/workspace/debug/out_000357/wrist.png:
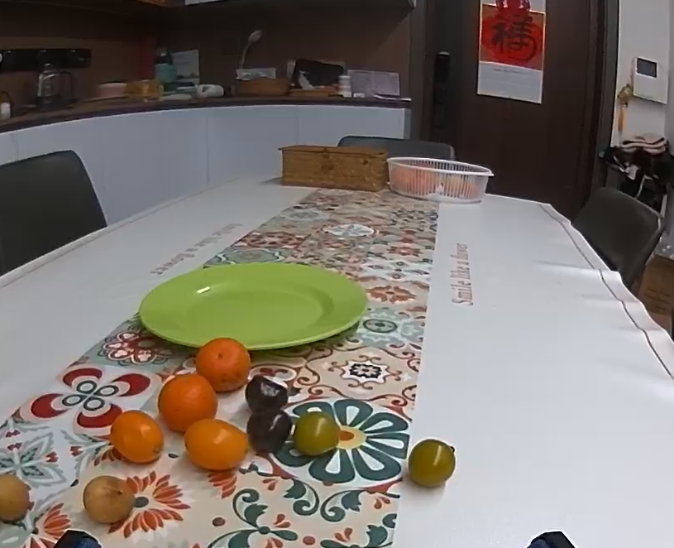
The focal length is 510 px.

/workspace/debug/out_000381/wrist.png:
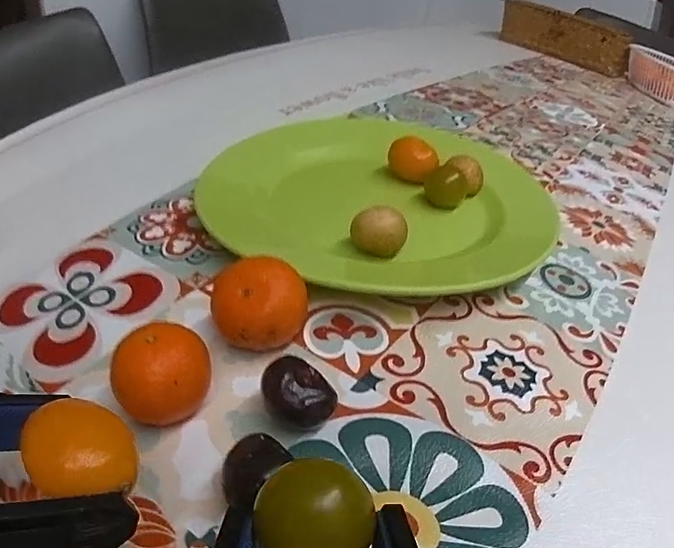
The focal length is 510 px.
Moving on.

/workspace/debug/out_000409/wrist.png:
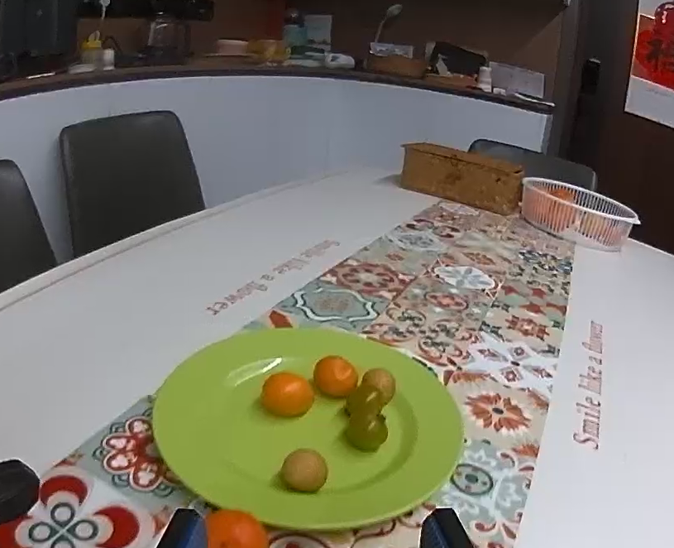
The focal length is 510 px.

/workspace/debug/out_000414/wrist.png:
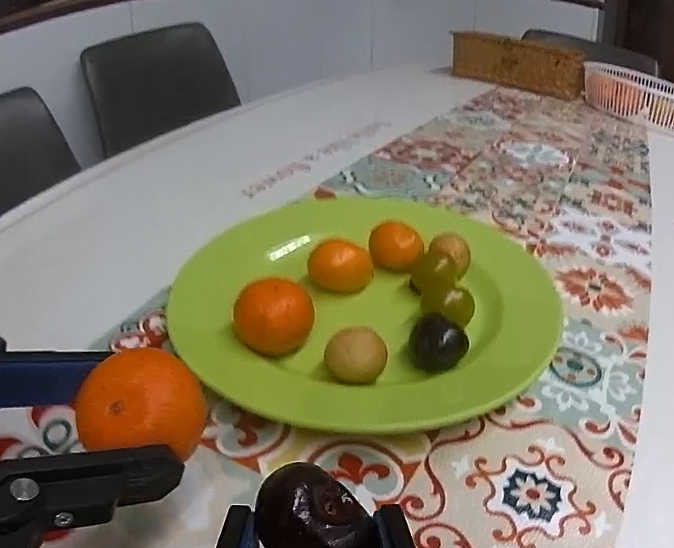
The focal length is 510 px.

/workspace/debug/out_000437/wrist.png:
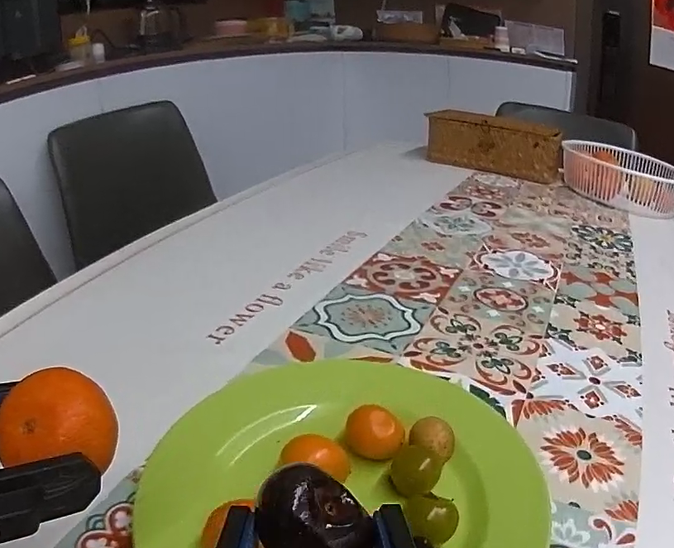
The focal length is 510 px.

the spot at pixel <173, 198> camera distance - 112.3 cm.
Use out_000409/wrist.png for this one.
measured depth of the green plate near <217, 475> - 28.3 cm.
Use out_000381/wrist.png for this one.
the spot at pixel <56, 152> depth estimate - 41.7 cm.
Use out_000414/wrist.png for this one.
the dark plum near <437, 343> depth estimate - 23.0 cm.
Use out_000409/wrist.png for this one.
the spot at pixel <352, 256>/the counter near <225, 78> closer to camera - The spot at pixel <352, 256>.
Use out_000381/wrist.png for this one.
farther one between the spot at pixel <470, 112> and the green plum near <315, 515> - The spot at pixel <470, 112>.
